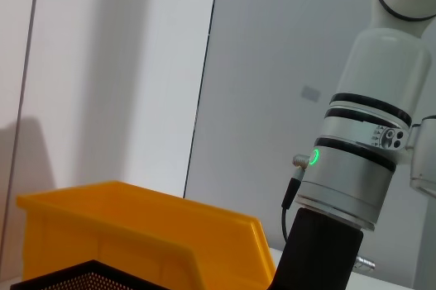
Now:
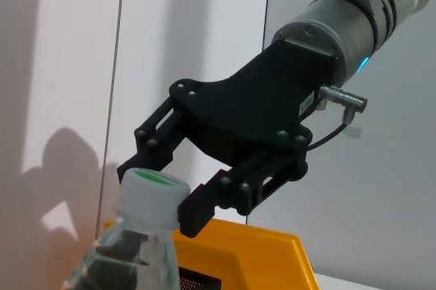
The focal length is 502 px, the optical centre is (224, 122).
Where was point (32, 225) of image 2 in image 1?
out of view
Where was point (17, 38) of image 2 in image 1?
out of view
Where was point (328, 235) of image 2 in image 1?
[274, 203]
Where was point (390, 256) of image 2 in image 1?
hidden
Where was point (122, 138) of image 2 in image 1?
[44, 87]
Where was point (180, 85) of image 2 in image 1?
moved
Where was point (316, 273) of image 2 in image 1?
hidden
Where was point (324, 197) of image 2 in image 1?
[273, 162]
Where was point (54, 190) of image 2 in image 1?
out of view
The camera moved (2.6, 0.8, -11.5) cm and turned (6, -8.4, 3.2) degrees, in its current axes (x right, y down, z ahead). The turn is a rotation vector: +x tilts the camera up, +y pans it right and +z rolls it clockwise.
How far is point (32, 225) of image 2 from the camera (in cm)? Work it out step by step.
Match in image 1: out of view, so can't triangulate
Depth ~ 59.3 cm
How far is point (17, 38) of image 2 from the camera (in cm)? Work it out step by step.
Match in image 1: out of view, so can't triangulate
Depth ~ 55.9 cm
